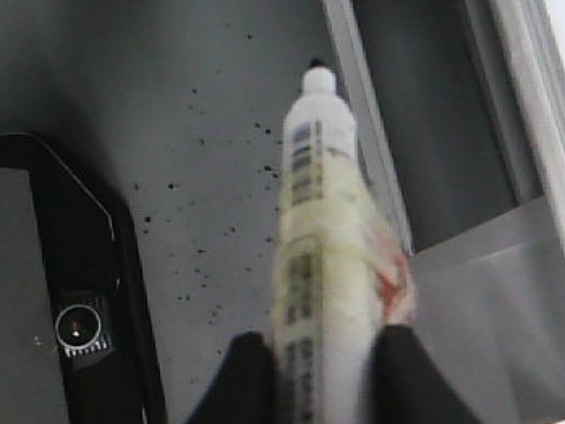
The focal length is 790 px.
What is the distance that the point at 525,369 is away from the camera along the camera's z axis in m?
0.471

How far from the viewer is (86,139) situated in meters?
1.123

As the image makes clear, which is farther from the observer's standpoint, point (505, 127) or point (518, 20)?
point (505, 127)

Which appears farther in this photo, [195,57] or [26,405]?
[195,57]

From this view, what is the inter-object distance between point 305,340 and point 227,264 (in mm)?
998

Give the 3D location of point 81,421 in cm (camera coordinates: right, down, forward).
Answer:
(-21.9, 22.9, 89.9)

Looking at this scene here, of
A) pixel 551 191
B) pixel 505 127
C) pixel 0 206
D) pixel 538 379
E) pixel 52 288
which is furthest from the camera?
pixel 52 288

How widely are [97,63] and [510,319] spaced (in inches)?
32.53

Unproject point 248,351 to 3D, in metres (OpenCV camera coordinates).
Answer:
(-0.004, 0.019, 0.107)

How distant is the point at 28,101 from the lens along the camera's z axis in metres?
1.128

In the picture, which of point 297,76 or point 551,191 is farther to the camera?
point 297,76

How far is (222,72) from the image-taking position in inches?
45.28

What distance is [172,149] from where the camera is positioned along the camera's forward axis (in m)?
1.127

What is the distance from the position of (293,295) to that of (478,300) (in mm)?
429

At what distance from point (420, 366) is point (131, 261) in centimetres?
98.9

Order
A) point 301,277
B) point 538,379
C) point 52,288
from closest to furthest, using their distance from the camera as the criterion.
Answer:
point 301,277
point 538,379
point 52,288

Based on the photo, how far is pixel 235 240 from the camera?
3.635 feet

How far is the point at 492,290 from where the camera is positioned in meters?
0.491

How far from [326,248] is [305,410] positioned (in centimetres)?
2.9

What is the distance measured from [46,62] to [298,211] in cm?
108.6

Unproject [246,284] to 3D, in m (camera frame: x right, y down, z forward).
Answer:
(-0.049, 0.099, 1.098)

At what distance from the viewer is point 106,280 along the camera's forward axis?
974mm

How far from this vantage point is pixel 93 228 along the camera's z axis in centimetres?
99.8
